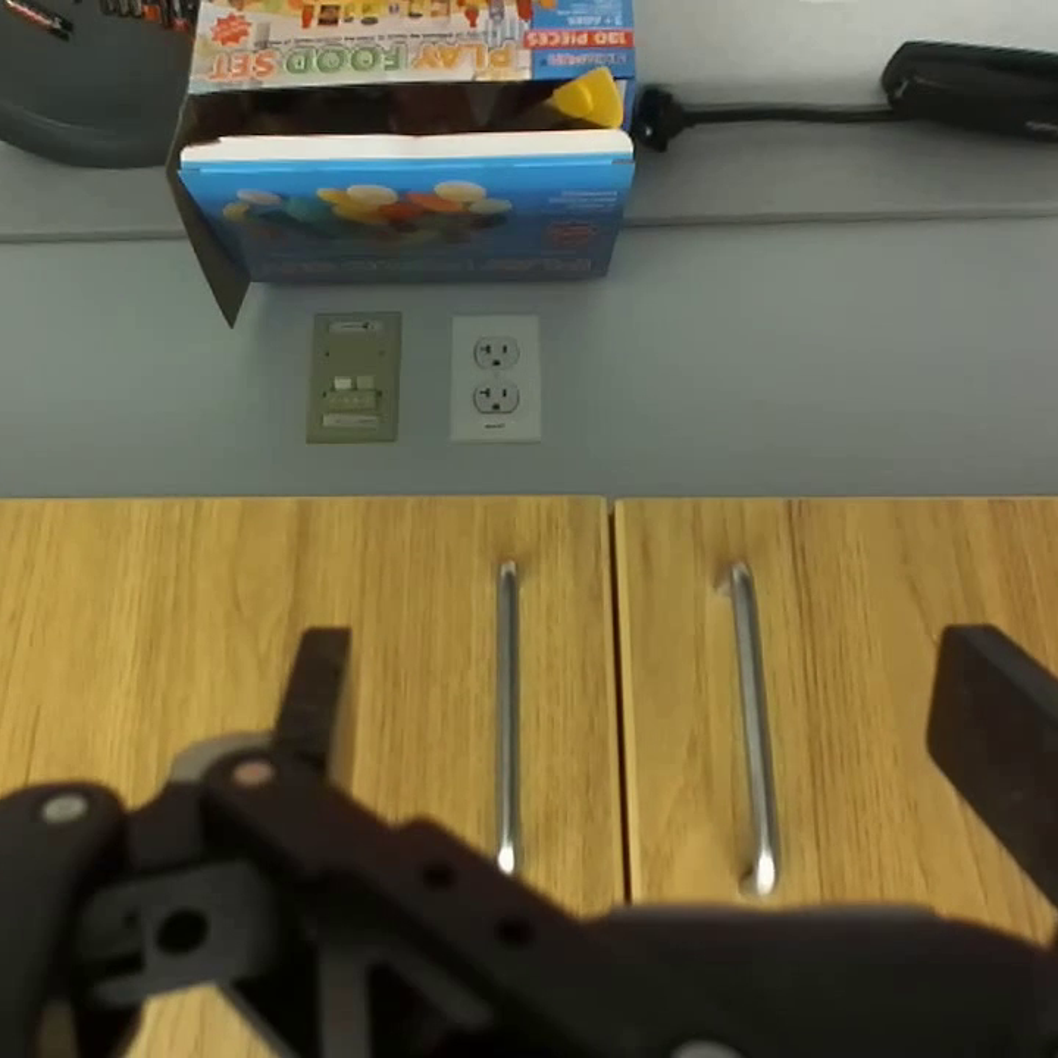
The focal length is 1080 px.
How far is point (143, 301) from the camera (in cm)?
90.1
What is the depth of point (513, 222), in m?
0.75
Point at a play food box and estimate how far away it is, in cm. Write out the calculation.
Position in the image: (406, 144)
Edge pixels: (172, 160), (632, 160)
Size in the image = 632 - 172 = 460 px
Actual size ≈ 28.5 cm
Depth = focal length × actual size / size in the image = 1080 × 28.5 / 460 = 66.9 cm
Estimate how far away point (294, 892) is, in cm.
9.9
